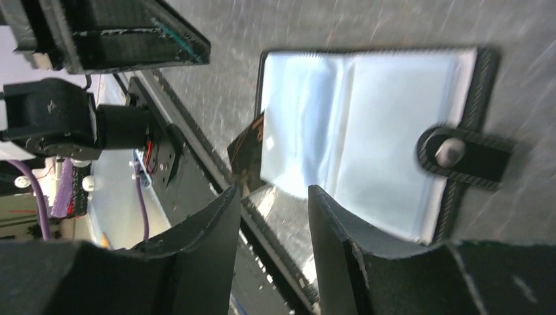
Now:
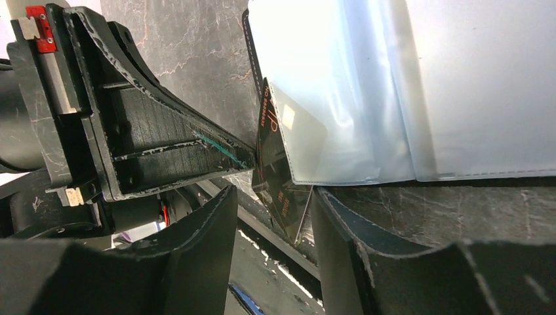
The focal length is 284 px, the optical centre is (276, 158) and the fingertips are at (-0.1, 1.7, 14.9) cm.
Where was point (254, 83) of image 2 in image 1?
[255, 99]
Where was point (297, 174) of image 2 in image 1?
[262, 171]
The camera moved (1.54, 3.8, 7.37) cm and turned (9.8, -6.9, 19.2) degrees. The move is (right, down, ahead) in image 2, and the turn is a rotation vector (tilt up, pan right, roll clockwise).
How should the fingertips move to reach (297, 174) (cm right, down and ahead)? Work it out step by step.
Match in image 1: (262, 171)
Lens distortion: small
Without the rotation = (262, 171) rotated by (-9.8, 6.9, -19.2) degrees = (309, 218)
Shift in y = 218 - 174 = 44 px
Pixels from centre = 218 - 158 = 60 px
Depth = (focal length × move down - pixels from centre × move ahead) / shift = (284 × 3.8 - 60 × 7.37) / 44 = (1079.2 - 442.2) / 44 = 637 / 44 = 14.5 cm
Right of the camera = (x - centre x) × depth / focal length = (297 - 276) × 14.5 / 284 = 1.1 cm
Down from the camera = (y - centre y) × depth / focal length = (174 - 158) × 14.5 / 284 = 0.8 cm
Offset = (right, down, depth) - fingertips = (1.1, 0.8, 14.5) - (-0.1, 1.7, 14.9) = (1.2, -0.9, -0.4) cm
Between the fingers? yes
